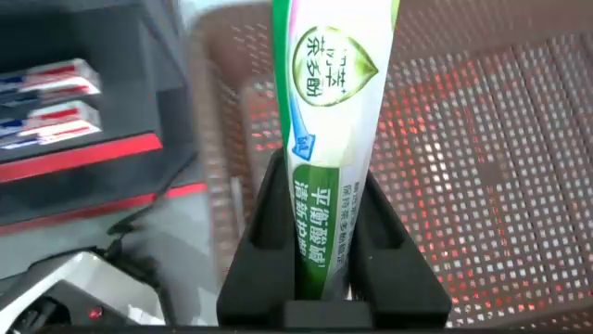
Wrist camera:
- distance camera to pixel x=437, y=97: 365 millimetres
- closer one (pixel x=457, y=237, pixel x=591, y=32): pixel x=457, y=237
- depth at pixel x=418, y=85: 365 millimetres
